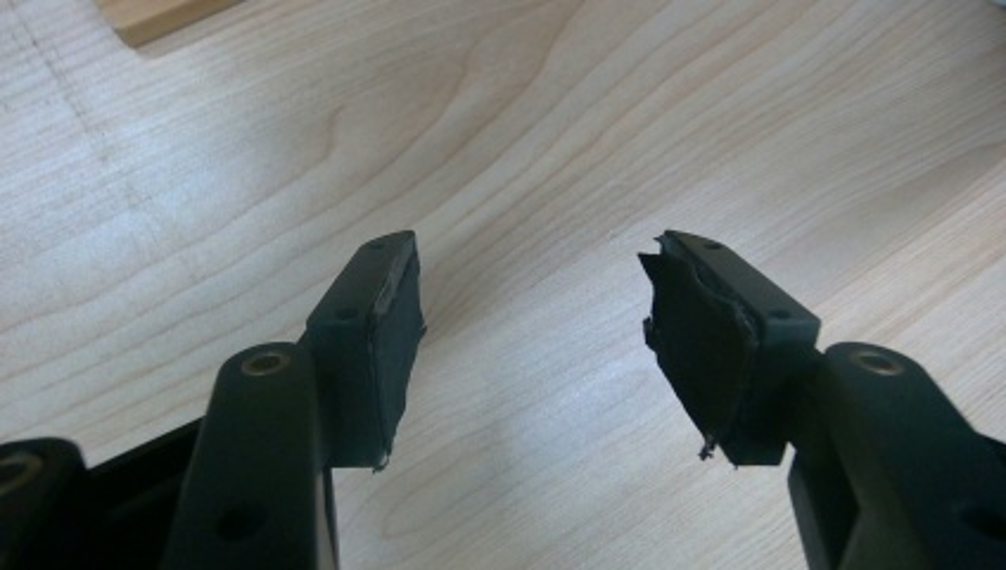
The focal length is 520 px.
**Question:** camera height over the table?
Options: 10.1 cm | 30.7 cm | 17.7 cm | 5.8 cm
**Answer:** 17.7 cm

